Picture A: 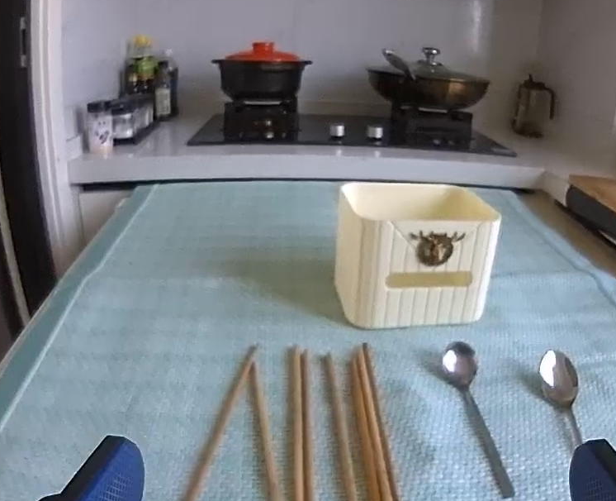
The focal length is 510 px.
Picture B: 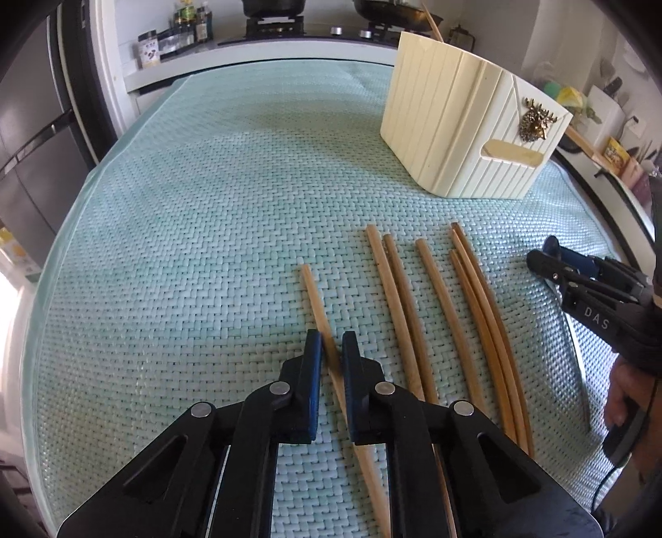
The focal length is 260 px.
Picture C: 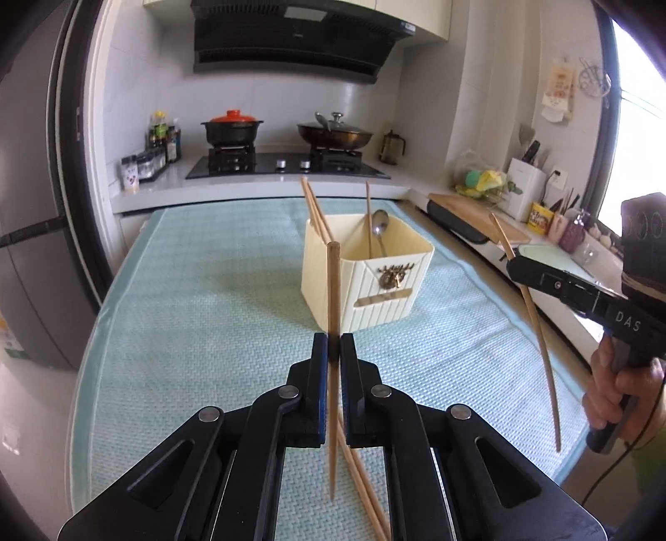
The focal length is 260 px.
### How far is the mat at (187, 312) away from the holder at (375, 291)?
About 27.7 centimetres.

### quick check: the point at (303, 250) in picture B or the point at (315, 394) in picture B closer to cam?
The point at (315, 394) in picture B.

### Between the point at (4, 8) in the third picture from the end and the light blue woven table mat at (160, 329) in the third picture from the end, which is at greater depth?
The point at (4, 8) in the third picture from the end.

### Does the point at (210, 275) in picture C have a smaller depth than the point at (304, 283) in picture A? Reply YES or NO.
YES.

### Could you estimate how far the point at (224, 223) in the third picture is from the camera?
About 59.5 centimetres.

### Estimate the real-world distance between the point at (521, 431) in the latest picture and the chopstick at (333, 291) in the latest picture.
About 34.8 centimetres.

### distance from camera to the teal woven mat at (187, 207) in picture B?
About 17.2 centimetres.

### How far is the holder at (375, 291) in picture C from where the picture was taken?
About 32.9 centimetres.

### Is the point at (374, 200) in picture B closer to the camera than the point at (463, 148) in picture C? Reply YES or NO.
YES.

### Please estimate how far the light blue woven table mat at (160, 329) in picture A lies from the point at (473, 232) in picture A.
About 34.7 centimetres.

